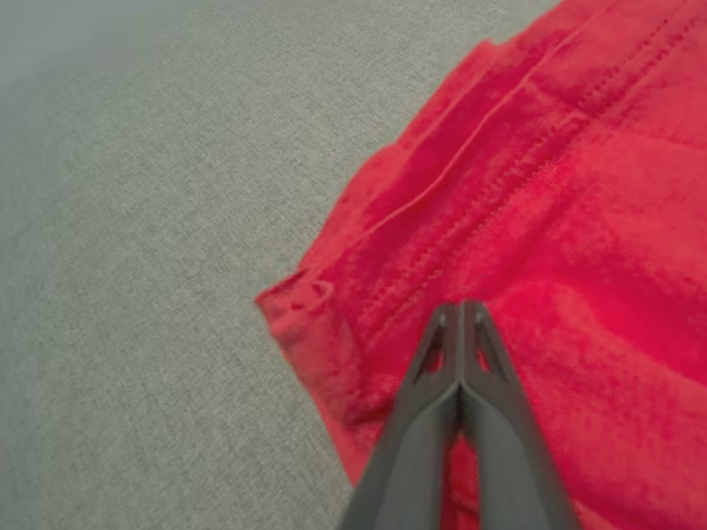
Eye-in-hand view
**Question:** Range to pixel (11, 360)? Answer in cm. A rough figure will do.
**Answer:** About 21 centimeters.

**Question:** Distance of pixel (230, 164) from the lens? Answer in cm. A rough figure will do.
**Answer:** Roughly 23 centimeters from the viewpoint.

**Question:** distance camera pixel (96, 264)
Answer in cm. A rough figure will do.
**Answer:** The camera is 23 centimeters from pixel (96, 264).

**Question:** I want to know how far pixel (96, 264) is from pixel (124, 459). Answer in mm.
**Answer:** Close to 99 millimeters.

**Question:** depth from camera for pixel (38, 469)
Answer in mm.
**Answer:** Pixel (38, 469) sits about 171 millimeters away.

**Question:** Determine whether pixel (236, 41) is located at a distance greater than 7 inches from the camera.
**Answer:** yes

